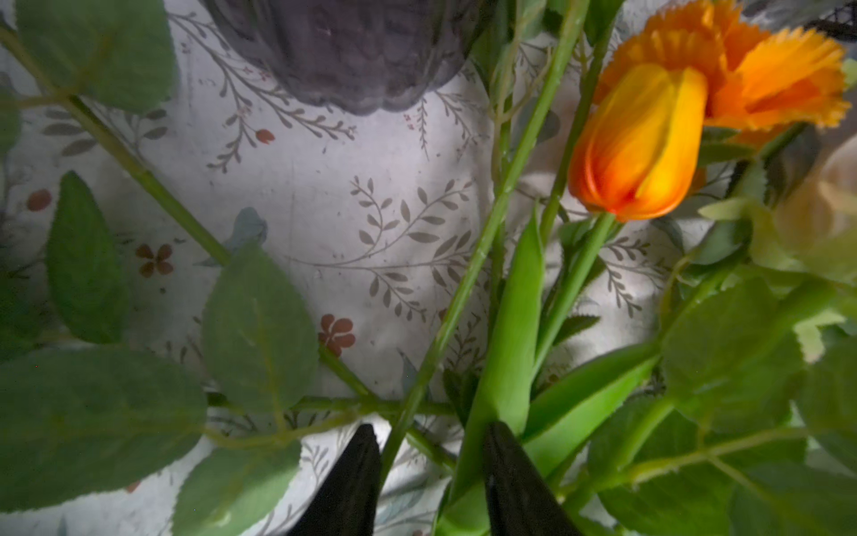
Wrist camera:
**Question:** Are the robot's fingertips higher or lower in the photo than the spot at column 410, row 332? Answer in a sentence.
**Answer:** The robot's fingertips are lower in the photo.

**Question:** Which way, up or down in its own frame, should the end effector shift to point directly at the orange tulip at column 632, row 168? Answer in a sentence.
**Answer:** In the gripper frame, the vertical direction toward the orange tulip at column 632, row 168 is up.

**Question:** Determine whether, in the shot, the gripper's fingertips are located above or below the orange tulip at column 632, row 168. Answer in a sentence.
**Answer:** The gripper's fingertips appear below the orange tulip at column 632, row 168 in the shot.

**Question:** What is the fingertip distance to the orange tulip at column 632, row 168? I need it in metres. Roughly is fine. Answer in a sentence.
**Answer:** Right now, the orange tulip at column 632, row 168 is 0.10 m from the gripper tips.

